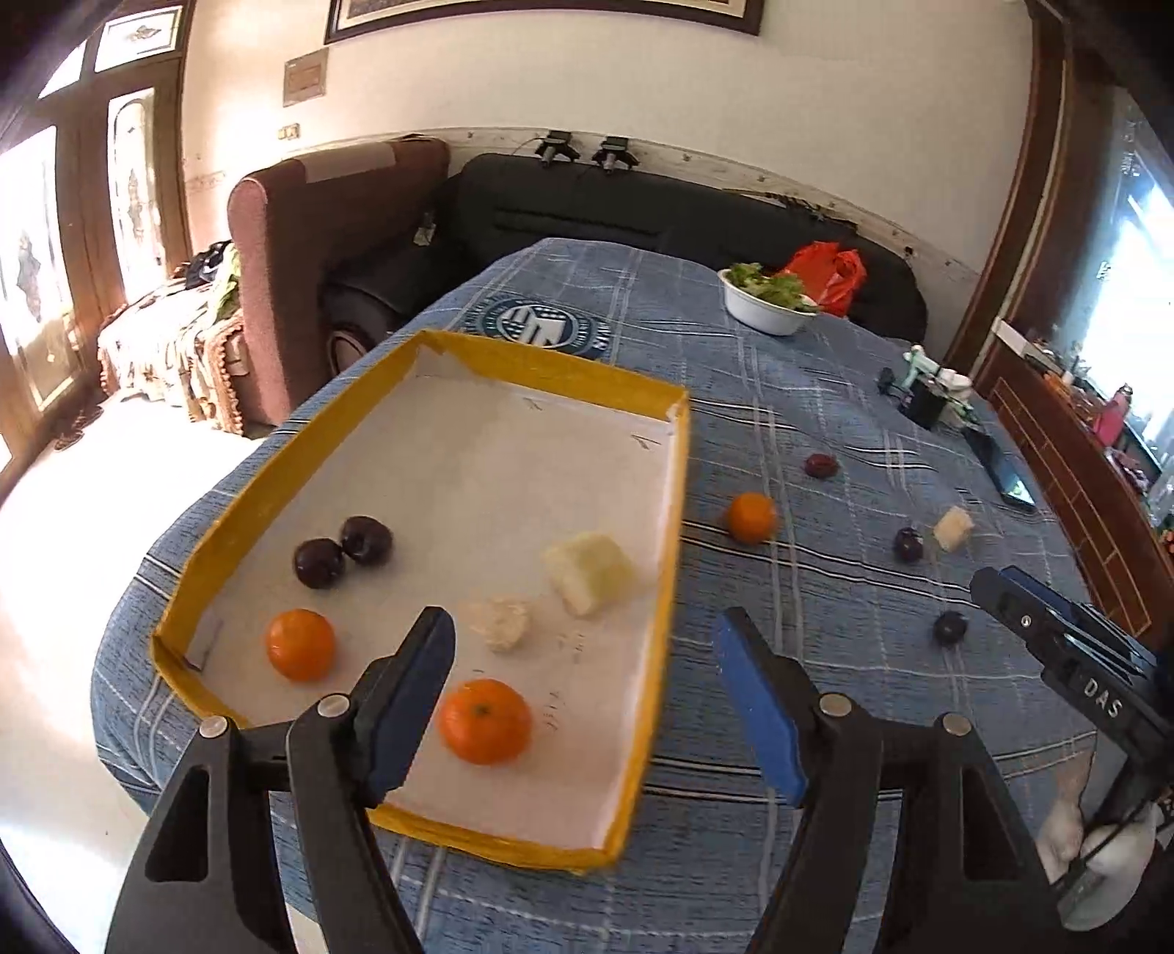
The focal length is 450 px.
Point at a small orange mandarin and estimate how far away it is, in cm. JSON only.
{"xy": [752, 521], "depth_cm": 27.3}
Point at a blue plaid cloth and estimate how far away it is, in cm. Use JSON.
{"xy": [829, 594], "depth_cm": 26.7}
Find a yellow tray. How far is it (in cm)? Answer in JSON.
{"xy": [523, 365], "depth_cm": 35.2}
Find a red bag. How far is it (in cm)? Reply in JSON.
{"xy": [829, 273], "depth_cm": 96.7}
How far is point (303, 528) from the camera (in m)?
0.232
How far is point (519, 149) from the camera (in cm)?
138.8
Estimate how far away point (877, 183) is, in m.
1.171
